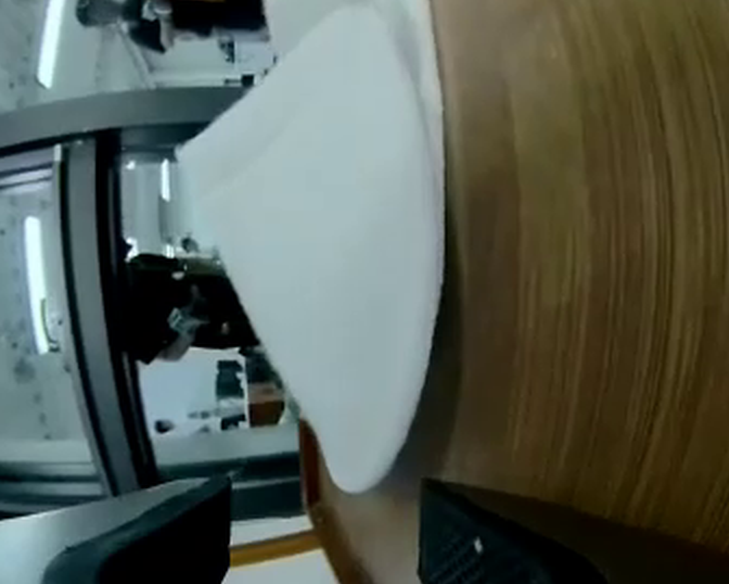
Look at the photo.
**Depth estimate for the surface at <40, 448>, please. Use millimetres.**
It's roughly 600mm from the lens.

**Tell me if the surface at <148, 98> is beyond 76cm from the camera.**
No

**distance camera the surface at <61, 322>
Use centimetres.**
Looks like 49.4cm.

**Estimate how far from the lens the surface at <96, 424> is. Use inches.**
20.6in from the camera.

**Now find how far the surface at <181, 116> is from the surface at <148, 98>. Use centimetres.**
Around 7.4cm, point to point.

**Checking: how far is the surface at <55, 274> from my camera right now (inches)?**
18.8in or so.

